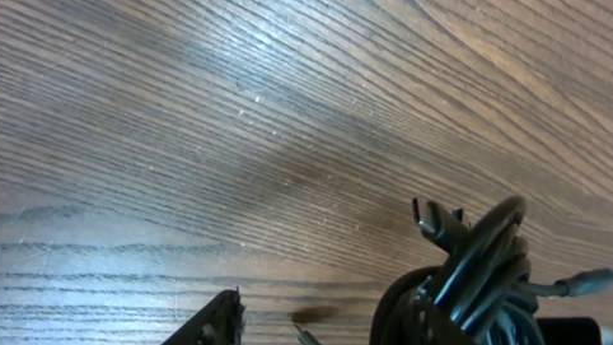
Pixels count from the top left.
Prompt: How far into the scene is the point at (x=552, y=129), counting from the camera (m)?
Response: Approx. 0.275m

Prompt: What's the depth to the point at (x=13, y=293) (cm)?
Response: Approx. 20.5cm

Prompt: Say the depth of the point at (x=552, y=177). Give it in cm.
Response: Approx. 28.7cm

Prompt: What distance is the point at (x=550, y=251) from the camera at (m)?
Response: Approx. 0.308m

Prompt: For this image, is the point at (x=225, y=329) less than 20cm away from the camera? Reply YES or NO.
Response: YES

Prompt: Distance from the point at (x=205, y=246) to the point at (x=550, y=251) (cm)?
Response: Approx. 25.6cm

